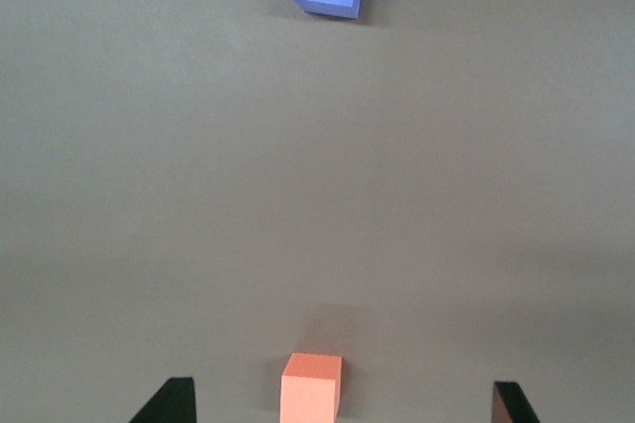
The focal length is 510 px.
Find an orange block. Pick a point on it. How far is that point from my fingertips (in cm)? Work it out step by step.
Where the fingertips would meet: pixel (348, 390), depth ≈ 16.4 cm
Orange block: pixel (309, 397), depth ≈ 55.8 cm
Forward = object depth - fingertip depth = 55.8 - 16.4 = 39.4 cm
Right of the fingertips ≈ -6.9 cm
Down from the fingertips ≈ 15.1 cm
Straight-line distance = √(forward² + right² + down²) = √(39.4² + (-6.9)² + 15.1²) = 42.8 cm
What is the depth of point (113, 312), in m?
0.611
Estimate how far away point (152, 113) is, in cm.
56.8
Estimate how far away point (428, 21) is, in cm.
54.2
